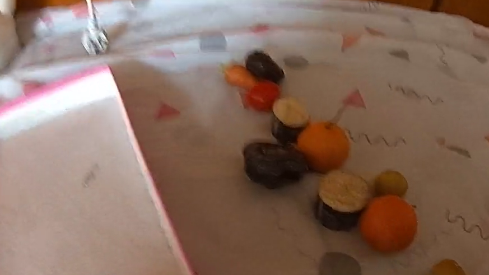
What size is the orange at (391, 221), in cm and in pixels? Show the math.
True size ~ 3.7 cm
Edges: (373, 248), (405, 201)
Size in pixels = sqrt((405 - 373)**2 + (248 - 201)**2) = 57 px
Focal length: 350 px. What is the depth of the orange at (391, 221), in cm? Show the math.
Depth = focal length * true size / size in pixels = 350 * 3.7 / 57 = 22.7 cm
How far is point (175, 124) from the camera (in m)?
0.291
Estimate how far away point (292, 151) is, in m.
0.252
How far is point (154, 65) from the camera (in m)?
0.336
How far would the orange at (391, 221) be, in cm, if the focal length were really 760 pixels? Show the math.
Depth = focal length * true size / size in pixels = 760 * 3.7 / 57 = 49.3 cm
